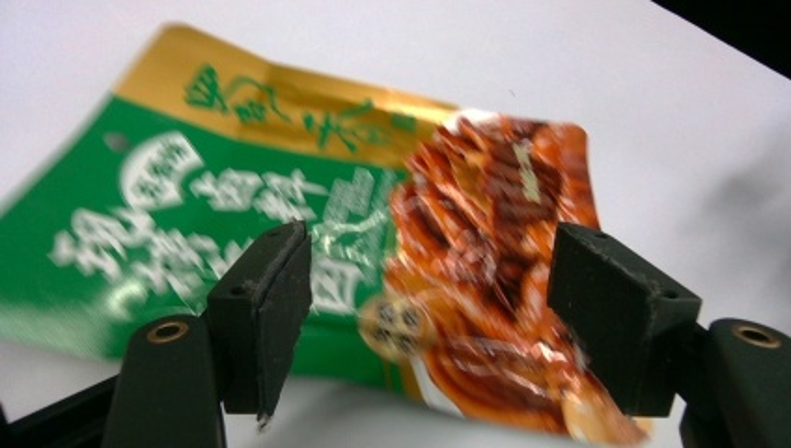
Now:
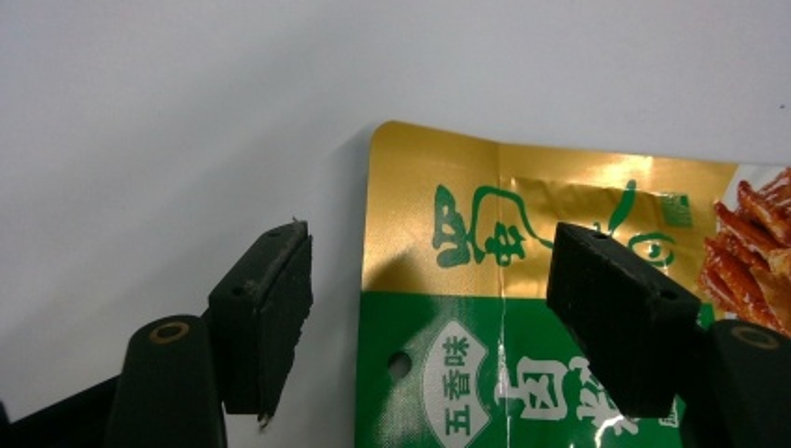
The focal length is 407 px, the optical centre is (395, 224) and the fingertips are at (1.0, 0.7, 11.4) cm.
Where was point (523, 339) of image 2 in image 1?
[236, 160]
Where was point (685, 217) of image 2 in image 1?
[408, 126]
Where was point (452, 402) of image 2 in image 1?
[152, 178]
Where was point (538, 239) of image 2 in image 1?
[279, 115]
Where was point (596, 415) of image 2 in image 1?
[272, 211]
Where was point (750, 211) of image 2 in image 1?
[466, 135]
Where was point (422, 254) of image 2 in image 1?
[172, 91]
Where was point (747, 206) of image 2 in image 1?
[463, 130]
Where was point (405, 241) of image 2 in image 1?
[162, 81]
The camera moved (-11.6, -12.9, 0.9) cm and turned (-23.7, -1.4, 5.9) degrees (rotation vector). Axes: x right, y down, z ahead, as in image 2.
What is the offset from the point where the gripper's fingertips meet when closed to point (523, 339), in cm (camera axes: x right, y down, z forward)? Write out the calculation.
Same point in image 1: (236, 160)
Lens distortion: small
Without the rotation = (236, 160) rotated by (23.7, 1.4, -5.9) degrees = (207, -14)
Parallax in y = -14 - 339 = -353 px
Pixels from centre = -14 - 224 = -238 px
Depth = (focal length * move down - pixels from centre * move ahead) / parallax = (407 * (-12.9) - (-238) * 0.9) / (-353) = (-5250.3 - (-214.2)) / (-353) = -5036.1 / (-353) = 14.3 cm
Right of the camera = (x - centre x) * depth / focal length = (523 - 395) * 14.3 / 407 = 4.5 cm
Down from the camera = (y - centre y) * depth / focal length = (339 - 224) * 14.3 / 407 = 4.0 cm
From the fingertips = (right, down, depth) - fingertips = (4.5, 4.0, 14.3) - (1.0, 0.7, 11.4) = (3.5, 3.3, 2.9) cm
If I closed now, would that point be between the fingertips? no
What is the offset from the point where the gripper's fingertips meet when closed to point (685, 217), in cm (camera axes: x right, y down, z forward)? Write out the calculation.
Same point in image 1: (408, 126)
Lens distortion: small
Without the rotation = (408, 126) rotated by (23.7, 1.4, -5.9) degrees = (400, -87)
Parallax in y = -87 - 217 = -304 px
Pixels from centre = -87 - 224 = -311 px
Depth = (focal length * move down - pixels from centre * move ahead) / parallax = (407 * (-12.9) - (-311) * 0.9) / (-304) = (-5250.3 - (-279.9)) / (-304) = -4970.4 / (-304) = 16.3 cm
Right of the camera ~ 11.8 cm
Down from the camera ~ -0.3 cm
From the fingertips = (right, down, depth) - fingertips = (11.8, -0.3, 16.3) - (1.0, 0.7, 11.4) = (10.8, -1.0, 4.9) cm
If I closed now, would that point be between the fingertips? no
